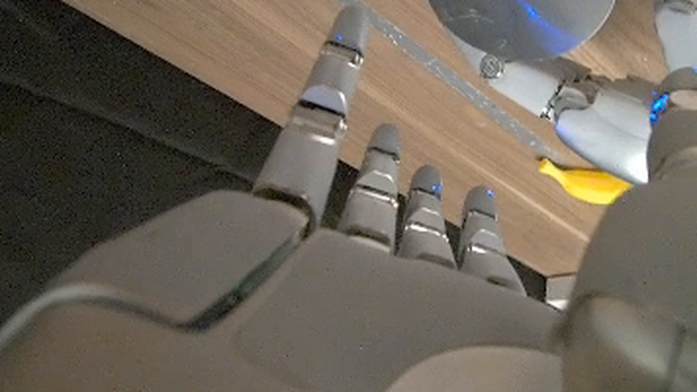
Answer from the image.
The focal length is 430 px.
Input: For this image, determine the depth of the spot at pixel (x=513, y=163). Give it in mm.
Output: Roughly 494 mm.
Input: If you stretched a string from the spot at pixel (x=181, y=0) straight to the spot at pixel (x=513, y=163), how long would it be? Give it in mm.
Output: Roughly 378 mm.
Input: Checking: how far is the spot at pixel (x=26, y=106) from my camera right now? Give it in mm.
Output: Roughly 514 mm.
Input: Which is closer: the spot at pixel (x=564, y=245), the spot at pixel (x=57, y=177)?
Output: The spot at pixel (x=57, y=177).
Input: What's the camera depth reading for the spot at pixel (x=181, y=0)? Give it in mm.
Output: Roughly 458 mm.
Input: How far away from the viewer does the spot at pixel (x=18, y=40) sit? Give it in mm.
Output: Roughly 519 mm.
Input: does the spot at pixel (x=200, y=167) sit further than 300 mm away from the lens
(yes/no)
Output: Yes.
